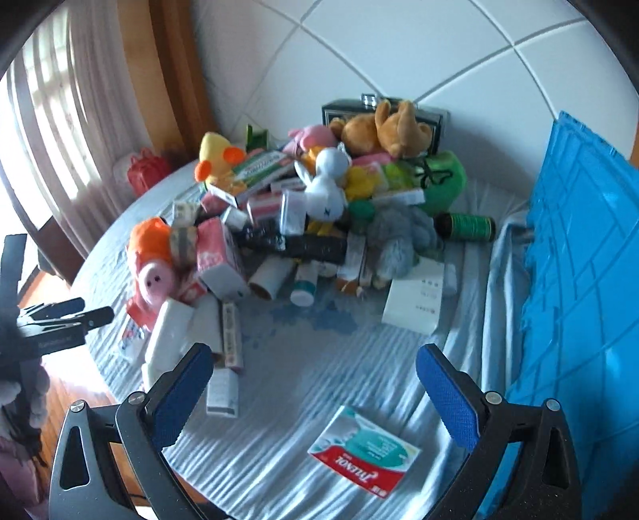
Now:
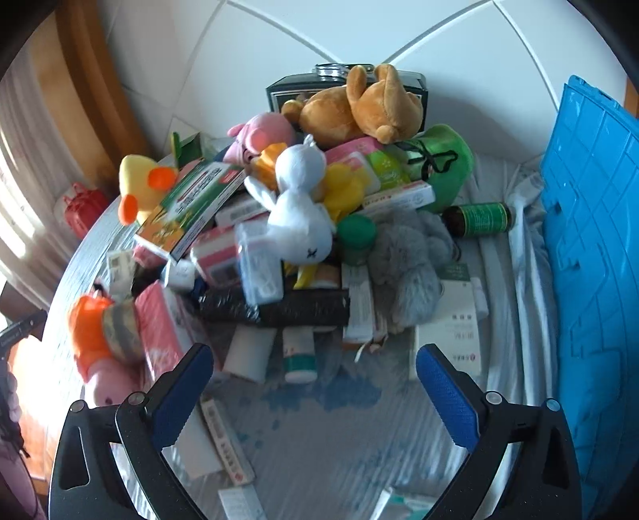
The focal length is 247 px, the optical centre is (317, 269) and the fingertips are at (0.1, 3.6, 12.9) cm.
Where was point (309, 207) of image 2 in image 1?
[332, 186]
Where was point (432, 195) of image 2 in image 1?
[423, 197]
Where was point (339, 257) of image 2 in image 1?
[348, 226]
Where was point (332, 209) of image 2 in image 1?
[349, 194]
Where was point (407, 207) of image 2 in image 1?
[402, 202]
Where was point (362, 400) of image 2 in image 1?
[342, 329]
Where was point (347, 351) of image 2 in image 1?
[340, 291]
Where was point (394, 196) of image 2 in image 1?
[395, 194]
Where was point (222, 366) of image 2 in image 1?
[248, 280]
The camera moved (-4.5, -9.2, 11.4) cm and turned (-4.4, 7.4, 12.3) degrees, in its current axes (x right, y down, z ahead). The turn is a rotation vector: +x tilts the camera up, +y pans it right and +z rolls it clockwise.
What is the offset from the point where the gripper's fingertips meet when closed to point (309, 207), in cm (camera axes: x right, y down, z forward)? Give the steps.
Same point in image 1: (332, 186)
Lens distortion: too large to triangulate
Depth ≈ 24.4 cm
Right of the camera ≈ -0.7 cm
Down from the camera ≈ -6.3 cm
From the fingertips = (right, down, depth) − fingertips = (-0.7, -6.3, 24.4) − (0.1, 3.6, 12.9) = (-0.8, -9.9, 11.5) cm
Between the fingers? no
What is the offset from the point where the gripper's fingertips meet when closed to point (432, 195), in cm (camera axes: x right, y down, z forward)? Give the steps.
Same point in image 1: (423, 197)
Lens distortion: noticeable, but triangulation still works here
Corrected for the turn = (423, 197) rotated by (4.4, -7.4, -12.3) degrees = (370, 162)
Parallax in x = 370 − 432 = -62 px
Pixels from centre = 370 − 317 = 53 px
Depth = (focal length × move right − pixels from centre × move ahead) ÷ parallax = (247 × (-4.5) − 53 × 11.4) ÷ (-62) = (-1111.5 − 604.2) ÷ (-62) = -1715.7 ÷ (-62) = 27.7 cm
Right of the camera ≈ 14.7 cm
Down from the camera ≈ -9.4 cm
From the fingertips = (right, down, depth) − fingertips = (14.7, -9.4, 27.7) − (0.1, 3.6, 12.9) = (14.6, -13.0, 14.8) cm
Between the fingers? no
